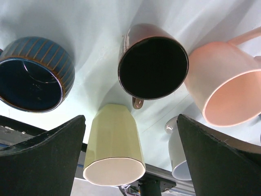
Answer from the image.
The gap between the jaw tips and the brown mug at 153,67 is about 8.5 cm.
